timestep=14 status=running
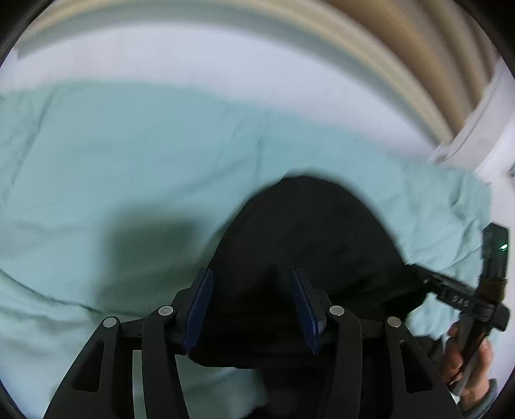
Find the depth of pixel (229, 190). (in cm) 19.2
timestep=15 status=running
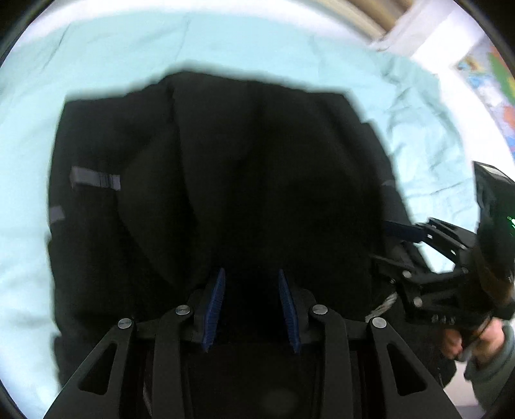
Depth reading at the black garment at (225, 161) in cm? 14.3
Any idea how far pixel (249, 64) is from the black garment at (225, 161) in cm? 24.4
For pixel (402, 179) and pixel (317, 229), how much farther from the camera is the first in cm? 15.3
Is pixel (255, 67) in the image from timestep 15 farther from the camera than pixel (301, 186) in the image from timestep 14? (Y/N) Y
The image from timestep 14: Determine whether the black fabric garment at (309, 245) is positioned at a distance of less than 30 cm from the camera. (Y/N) Y
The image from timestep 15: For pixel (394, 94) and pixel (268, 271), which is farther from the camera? pixel (394, 94)
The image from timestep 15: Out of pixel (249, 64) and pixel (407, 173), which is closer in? pixel (249, 64)
